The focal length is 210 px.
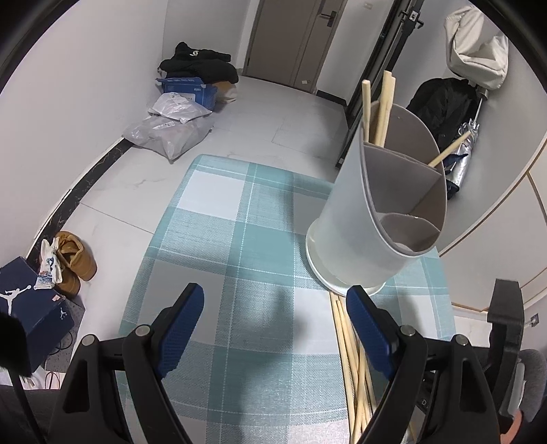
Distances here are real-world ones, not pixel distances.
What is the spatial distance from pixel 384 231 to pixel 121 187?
3.135ft

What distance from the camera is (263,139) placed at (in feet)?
3.835

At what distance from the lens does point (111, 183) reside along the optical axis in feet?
2.383

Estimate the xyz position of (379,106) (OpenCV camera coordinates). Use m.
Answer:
(0.091, -0.101, 0.146)

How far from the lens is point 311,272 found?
0.228 metres

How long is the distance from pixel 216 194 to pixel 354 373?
262mm

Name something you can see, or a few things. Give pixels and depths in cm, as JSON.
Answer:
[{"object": "checked cloth", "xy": [218, 239], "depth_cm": 22.4}, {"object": "utensil holder", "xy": [372, 218], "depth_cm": 13.5}]

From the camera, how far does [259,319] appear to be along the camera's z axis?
0.182 meters

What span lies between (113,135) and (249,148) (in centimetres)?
72.5

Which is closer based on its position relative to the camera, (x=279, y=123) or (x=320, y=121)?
(x=279, y=123)

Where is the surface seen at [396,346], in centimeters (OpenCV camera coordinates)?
(4.7, 4.7, 6.0)

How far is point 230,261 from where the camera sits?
0.696ft

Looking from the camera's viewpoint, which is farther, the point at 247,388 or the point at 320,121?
the point at 320,121

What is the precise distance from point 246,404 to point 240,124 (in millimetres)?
1349

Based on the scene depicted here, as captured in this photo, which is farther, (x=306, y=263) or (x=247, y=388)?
(x=306, y=263)

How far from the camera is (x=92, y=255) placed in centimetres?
52.5

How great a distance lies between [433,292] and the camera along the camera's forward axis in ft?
0.804

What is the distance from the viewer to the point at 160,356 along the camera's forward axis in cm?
5.6
